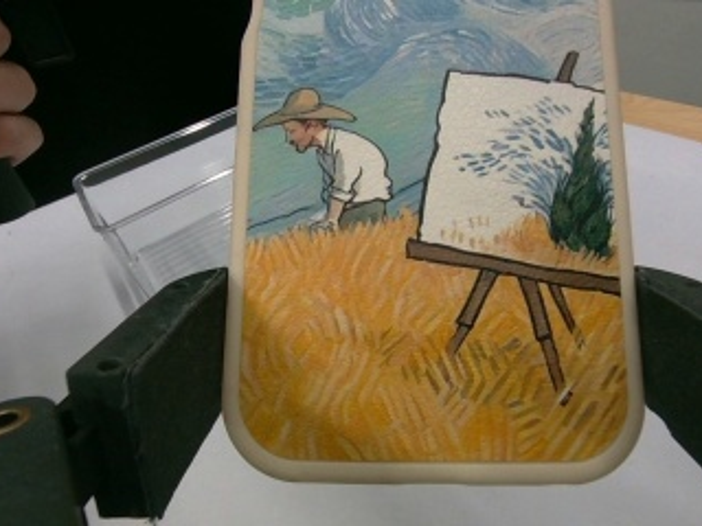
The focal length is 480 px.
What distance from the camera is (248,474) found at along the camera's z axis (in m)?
0.220

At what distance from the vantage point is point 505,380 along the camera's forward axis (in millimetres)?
80

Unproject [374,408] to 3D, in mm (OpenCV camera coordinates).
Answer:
(4, 25, 80)

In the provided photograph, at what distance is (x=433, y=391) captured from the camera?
0.080 metres

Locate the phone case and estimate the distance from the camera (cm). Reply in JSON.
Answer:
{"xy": [428, 272], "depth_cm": 8.3}

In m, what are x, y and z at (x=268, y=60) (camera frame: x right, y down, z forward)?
(-0.015, -0.037, 0.088)

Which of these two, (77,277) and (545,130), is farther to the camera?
(77,277)

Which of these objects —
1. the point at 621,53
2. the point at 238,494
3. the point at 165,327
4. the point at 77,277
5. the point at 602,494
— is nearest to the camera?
the point at 165,327

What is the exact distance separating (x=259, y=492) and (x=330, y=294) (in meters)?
0.164

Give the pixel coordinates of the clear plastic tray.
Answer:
(159, 209)

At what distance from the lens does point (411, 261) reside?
83 millimetres

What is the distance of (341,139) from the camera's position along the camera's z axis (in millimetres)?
87

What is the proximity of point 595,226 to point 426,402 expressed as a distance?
43 millimetres

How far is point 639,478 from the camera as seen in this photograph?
0.178 m

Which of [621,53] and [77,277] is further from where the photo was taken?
[621,53]

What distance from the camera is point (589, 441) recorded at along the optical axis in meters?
0.078

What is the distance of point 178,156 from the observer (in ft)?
1.235
